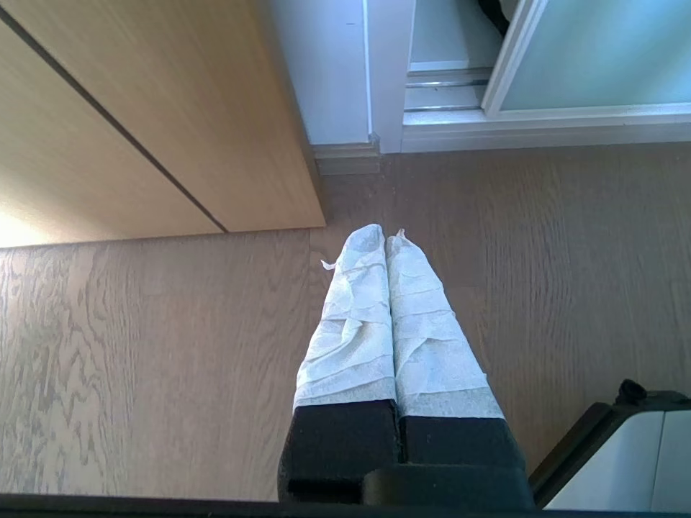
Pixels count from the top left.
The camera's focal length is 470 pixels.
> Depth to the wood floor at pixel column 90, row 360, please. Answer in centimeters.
71.8 cm
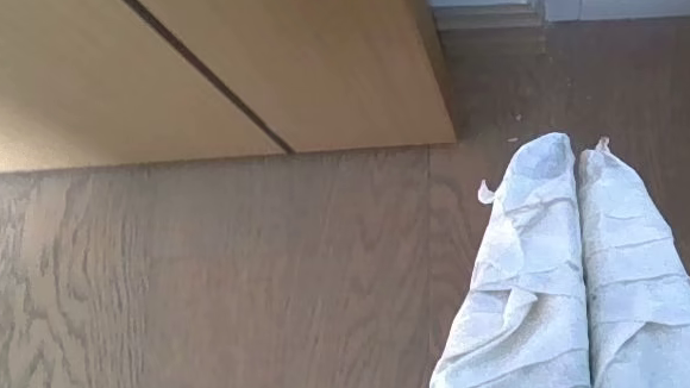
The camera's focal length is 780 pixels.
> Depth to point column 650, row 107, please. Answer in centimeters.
72.2 cm
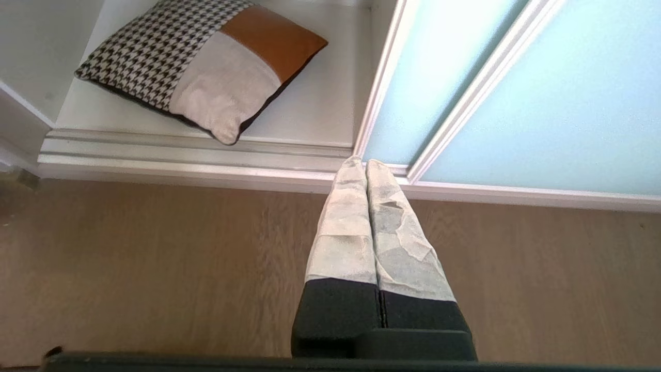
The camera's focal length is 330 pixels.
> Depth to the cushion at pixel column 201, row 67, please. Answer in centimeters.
74.5 cm
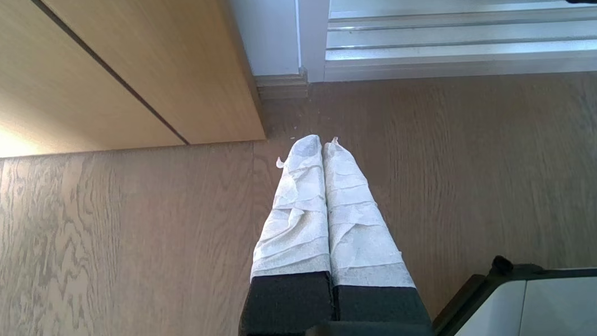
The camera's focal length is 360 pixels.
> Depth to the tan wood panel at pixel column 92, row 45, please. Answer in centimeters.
38.3 cm
